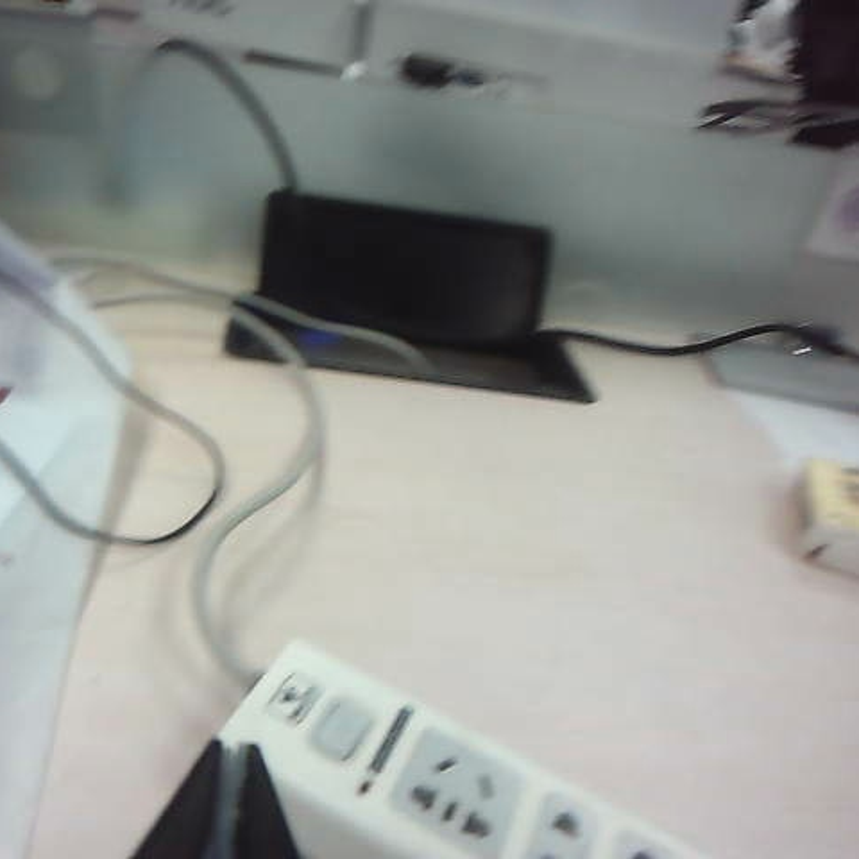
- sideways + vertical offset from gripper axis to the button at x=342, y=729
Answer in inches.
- Right 0.7 inches, down 5.2 inches
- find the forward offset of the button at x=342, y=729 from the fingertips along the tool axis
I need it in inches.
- Around 4.7 inches
